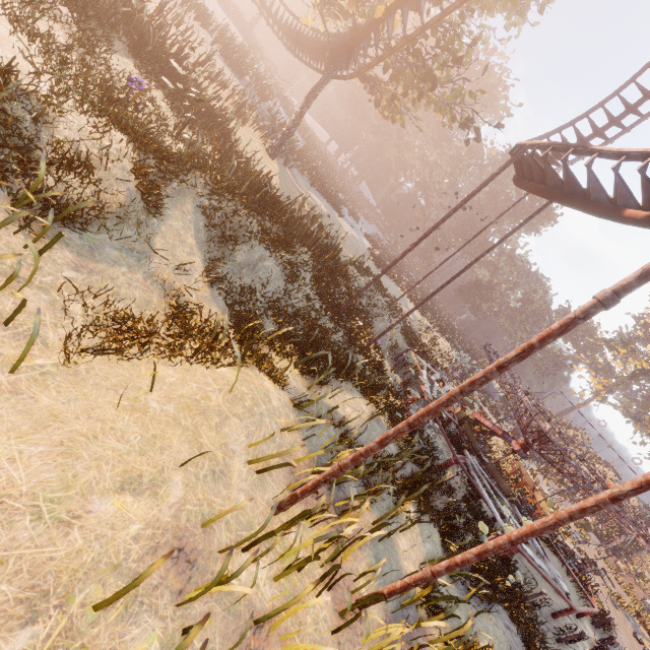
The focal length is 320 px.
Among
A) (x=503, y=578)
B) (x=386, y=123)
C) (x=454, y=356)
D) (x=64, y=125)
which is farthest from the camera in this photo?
(x=386, y=123)

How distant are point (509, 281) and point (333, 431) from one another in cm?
7676

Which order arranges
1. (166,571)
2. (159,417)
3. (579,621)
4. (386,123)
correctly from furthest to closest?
1. (386,123)
2. (579,621)
3. (159,417)
4. (166,571)

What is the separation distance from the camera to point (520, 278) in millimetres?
66250

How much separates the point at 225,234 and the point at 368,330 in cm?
935

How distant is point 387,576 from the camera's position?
22.3 ft

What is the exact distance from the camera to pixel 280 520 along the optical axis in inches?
213

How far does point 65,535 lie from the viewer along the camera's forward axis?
3.03m

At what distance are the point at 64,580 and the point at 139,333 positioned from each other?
3917 mm

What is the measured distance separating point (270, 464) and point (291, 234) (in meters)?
9.06

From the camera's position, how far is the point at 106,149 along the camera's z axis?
632 cm

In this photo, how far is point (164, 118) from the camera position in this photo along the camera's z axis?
1071 centimetres

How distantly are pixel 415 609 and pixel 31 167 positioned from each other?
11113 millimetres

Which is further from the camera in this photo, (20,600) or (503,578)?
(503,578)

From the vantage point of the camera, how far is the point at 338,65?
64.8 ft

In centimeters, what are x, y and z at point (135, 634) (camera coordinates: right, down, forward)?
(-170, 278, 292)

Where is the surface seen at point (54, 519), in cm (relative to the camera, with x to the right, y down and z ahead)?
(-256, 184, 307)

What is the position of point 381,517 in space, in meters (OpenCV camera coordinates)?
(1.30, 4.45, 7.51)

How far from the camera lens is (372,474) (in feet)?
29.1

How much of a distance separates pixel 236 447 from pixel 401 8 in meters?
18.9

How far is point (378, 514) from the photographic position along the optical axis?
803 cm

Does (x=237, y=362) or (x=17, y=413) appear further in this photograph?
(x=237, y=362)

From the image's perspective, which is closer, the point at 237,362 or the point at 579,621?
the point at 237,362
